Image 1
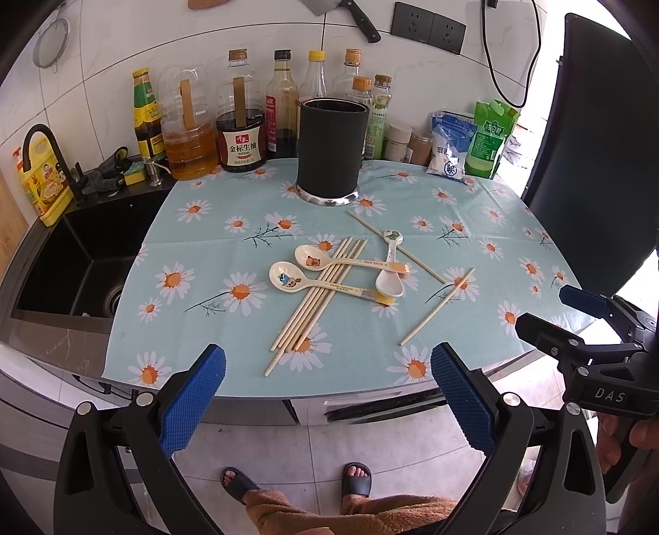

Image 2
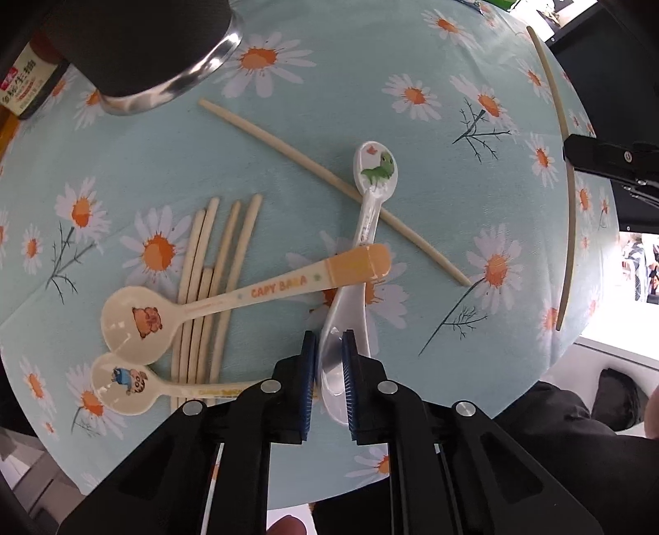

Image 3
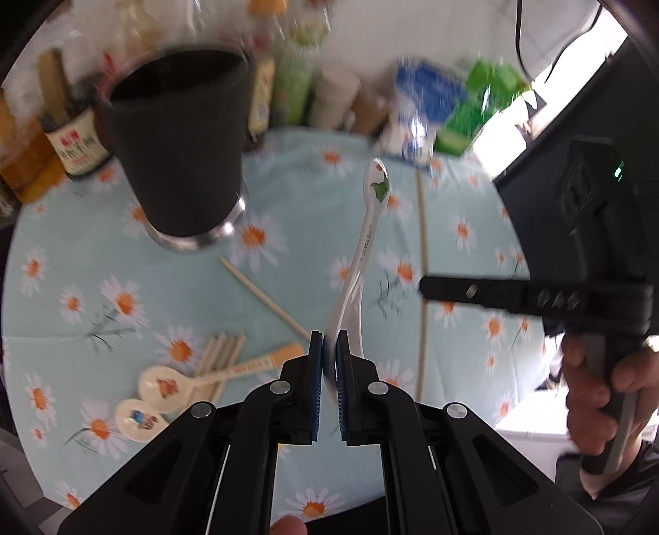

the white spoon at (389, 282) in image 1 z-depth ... 324 mm
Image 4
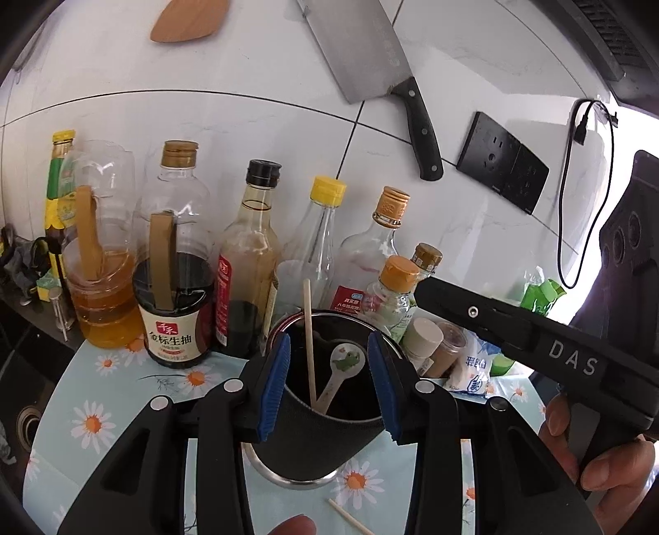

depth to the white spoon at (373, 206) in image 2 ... 117 mm
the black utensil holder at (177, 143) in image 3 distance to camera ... 113 mm
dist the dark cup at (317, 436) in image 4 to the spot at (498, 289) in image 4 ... 412 mm
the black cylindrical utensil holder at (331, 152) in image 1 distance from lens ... 348 mm
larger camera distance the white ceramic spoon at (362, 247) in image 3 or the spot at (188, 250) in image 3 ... the spot at (188, 250) in image 3
